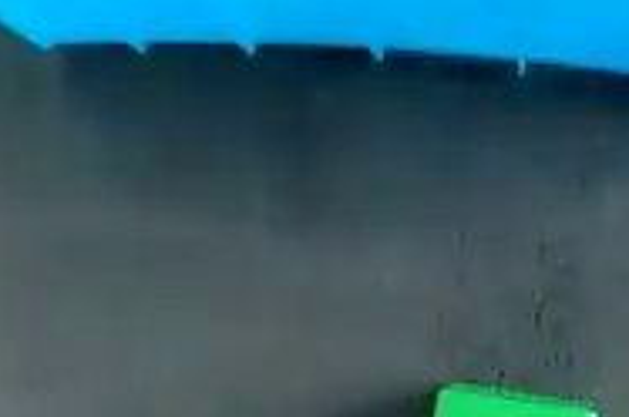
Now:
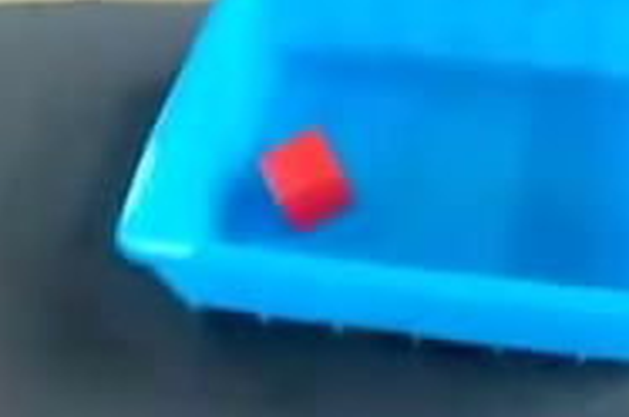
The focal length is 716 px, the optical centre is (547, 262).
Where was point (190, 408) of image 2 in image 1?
[41, 206]
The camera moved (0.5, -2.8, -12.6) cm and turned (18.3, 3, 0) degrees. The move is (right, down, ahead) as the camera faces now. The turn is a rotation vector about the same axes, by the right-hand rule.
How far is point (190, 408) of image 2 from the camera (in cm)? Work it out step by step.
Same point in image 1: (41, 206)
Lens distortion: too large to triangulate
Depth ≈ 28.0 cm
